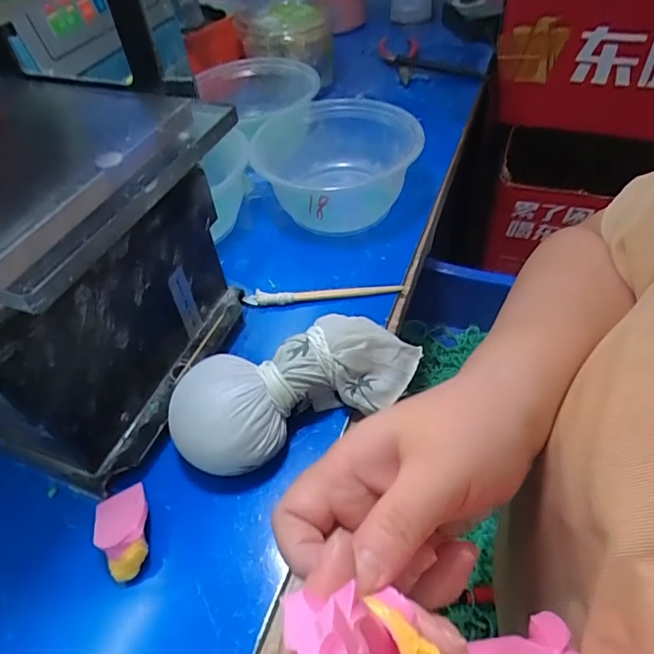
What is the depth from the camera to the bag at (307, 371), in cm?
27.9
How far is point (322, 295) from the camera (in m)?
0.349
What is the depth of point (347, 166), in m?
0.384
